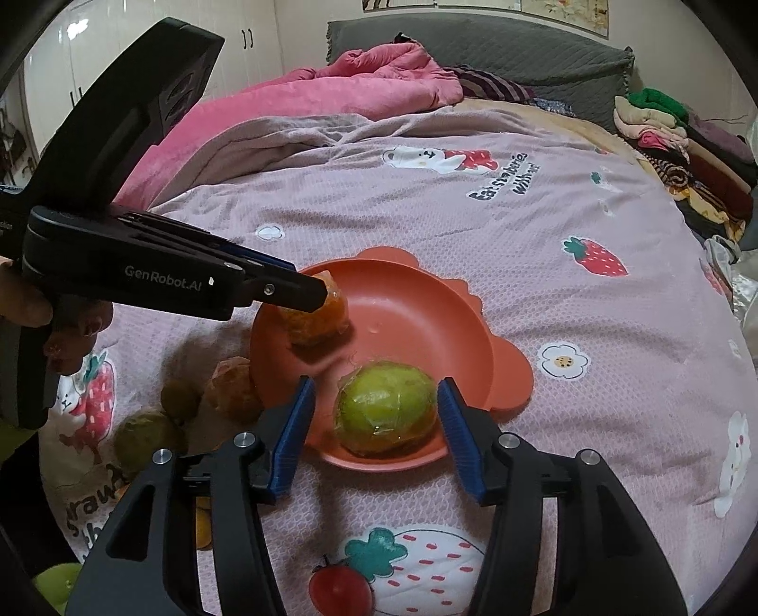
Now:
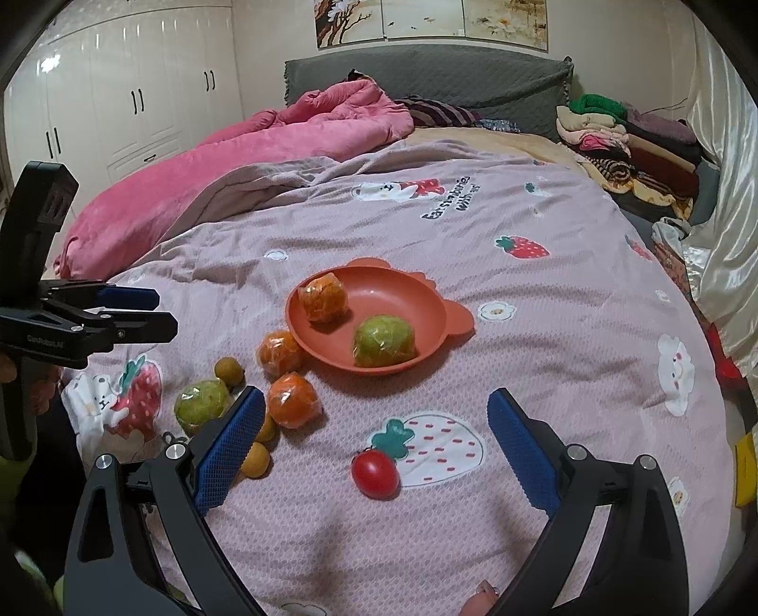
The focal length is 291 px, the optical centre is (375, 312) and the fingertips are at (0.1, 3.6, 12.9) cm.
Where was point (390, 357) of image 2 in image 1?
[390, 443]
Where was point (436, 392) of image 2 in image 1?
[453, 498]
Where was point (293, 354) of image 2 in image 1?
[248, 402]
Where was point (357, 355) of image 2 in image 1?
[339, 429]
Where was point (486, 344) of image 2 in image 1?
[545, 423]
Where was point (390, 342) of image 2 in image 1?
[393, 423]
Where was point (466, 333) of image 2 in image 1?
[518, 406]
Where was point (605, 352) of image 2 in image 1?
[683, 442]
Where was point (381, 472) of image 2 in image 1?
[348, 598]
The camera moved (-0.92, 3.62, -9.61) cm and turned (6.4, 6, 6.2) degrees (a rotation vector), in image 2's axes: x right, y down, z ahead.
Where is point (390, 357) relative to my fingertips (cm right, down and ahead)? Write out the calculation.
Match in image 1: (390, 443)
Lens distortion: small
Without the rotation = (390, 443) rotated by (-6.4, -6, -6.2) degrees = (376, 483)
Parallax in y = 483 - 357 = 126 px
Pixels from centre = 483 - 312 = 171 px
Depth = (focal length × move down - pixels from centre × move ahead) / parallax = (291 × 3.62 - 171 × (-9.61)) / 126 = (1053.42 - (-1643.31)) / 126 = 2696.73 / 126 = 21.4 cm
Right of the camera = (x - centre x) × depth / focal length = (390 - 375) × 21.4 / 291 = 1.1 cm
Down from the camera = (y - centre y) × depth / focal length = (357 - 312) × 21.4 / 291 = 3.3 cm
From the fingertips = (right, down, depth) - fingertips = (1.1, 3.3, 21.4) - (0.1, 3.6, 12.9) = (1.0, -0.3, 8.5) cm
Between the fingers? no
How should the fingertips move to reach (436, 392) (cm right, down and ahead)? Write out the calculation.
Match in image 1: (453, 498)
Lens distortion: too large to triangulate
Depth by eye ≈ 20.1 cm
Right of the camera ≈ 4.4 cm
Down from the camera ≈ 5.8 cm
From the fingertips = (right, down, depth) - fingertips = (4.4, 5.8, 20.1) - (0.1, 3.6, 12.9) = (4.3, 2.2, 7.2) cm
Between the fingers? no
